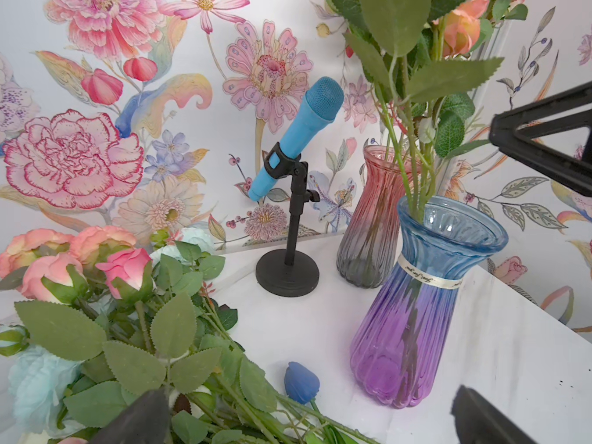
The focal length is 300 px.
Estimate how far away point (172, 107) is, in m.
0.430
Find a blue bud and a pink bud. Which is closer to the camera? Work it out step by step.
Blue bud: at (302, 384), depth ~ 32.2 cm
Pink bud: at (138, 68), depth ~ 39.0 cm
Compare the depths: 32.2 < 39.0
Closer: blue bud
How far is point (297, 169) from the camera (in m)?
0.431
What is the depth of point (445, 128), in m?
0.266
